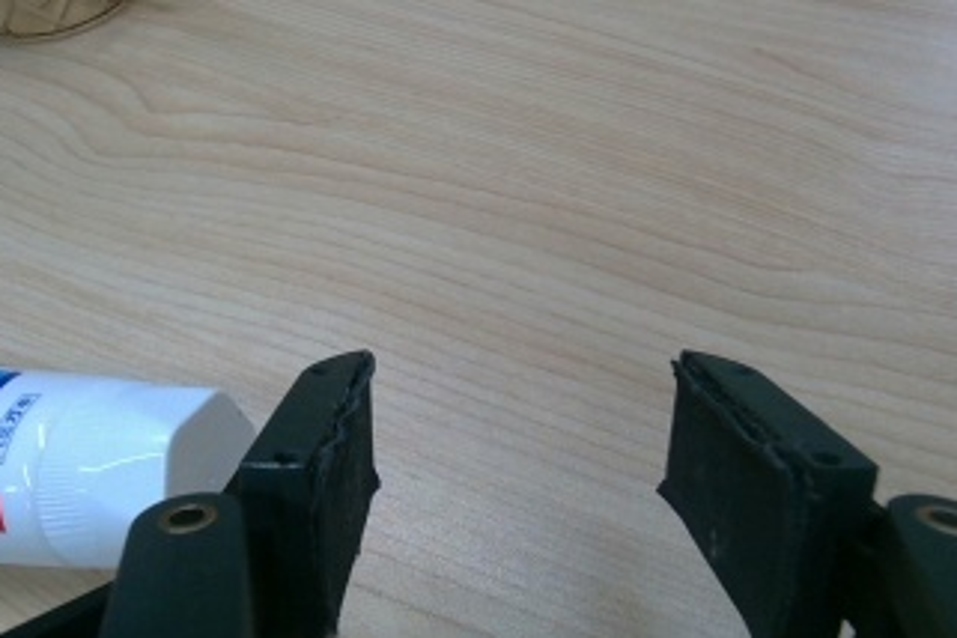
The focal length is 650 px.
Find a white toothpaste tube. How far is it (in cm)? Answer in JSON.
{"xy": [4, 466], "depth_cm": 11.9}
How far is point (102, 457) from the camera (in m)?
0.117
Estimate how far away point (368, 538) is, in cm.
14.6
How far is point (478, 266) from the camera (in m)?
0.185
